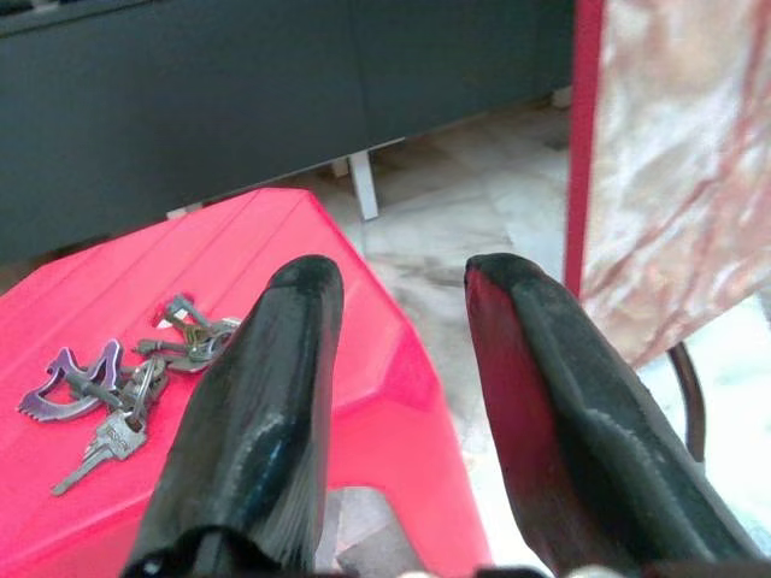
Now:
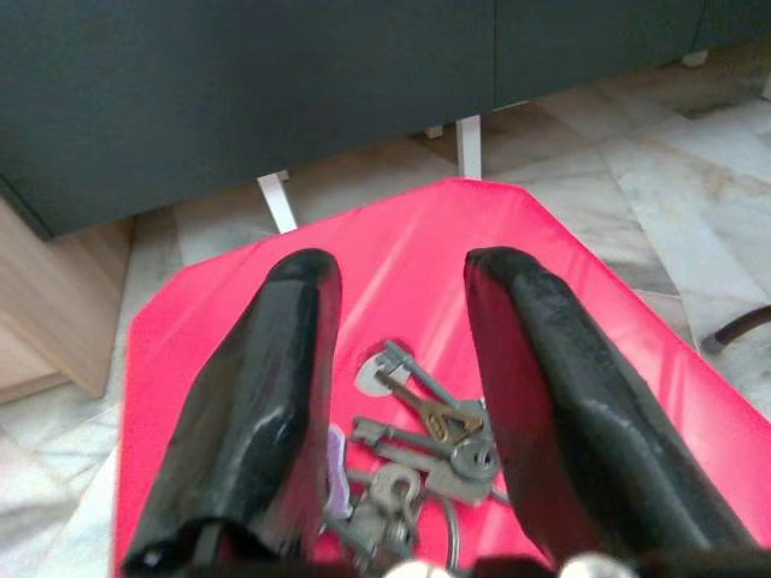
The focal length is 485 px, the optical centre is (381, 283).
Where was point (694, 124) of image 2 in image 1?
[559, 154]
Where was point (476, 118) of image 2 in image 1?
[363, 155]
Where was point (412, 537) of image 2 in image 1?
[154, 397]
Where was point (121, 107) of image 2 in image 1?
[28, 155]
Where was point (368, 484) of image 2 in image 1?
[131, 372]
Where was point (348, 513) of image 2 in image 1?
[115, 388]
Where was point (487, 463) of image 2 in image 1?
[211, 350]
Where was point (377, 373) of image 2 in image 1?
[166, 315]
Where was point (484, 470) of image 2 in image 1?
[210, 354]
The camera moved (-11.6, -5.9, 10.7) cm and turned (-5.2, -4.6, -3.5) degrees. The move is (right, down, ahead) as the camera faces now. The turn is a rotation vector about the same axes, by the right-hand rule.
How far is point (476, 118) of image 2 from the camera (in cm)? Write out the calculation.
Match in image 1: (363, 155)
Lens distortion: small
With the camera's turn undone = (363, 155) rotated by (5.2, 4.6, 3.5) degrees = (411, 107)
Disparity in x = 411 - 476 = -65 px
Pixels from centre = 411 - 381 = 30 px
Depth = (focal length * move right - pixels from centre * move ahead) / disparity = (485 * (-11.6) - 30 * 10.7) / (-65) = (-5626 - 321) / (-65) = -5947 / (-65) = 91.5 cm
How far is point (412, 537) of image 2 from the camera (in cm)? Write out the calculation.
Match in image 1: (154, 397)
Lens distortion: small
With the camera's turn undone = (154, 397) rotated by (5.2, 4.6, 3.5) degrees = (198, 336)
Disparity in x = 198 - 412 = -214 px
Pixels from centre = 198 - 381 = -183 px
Depth = (focal length * move right - pixels from centre * move ahead) / disparity = (485 * (-11.6) - (-183) * 10.7) / (-214) = (-5626 - (-1958.1)) / (-214) = -3667.9 / (-214) = 17.1 cm
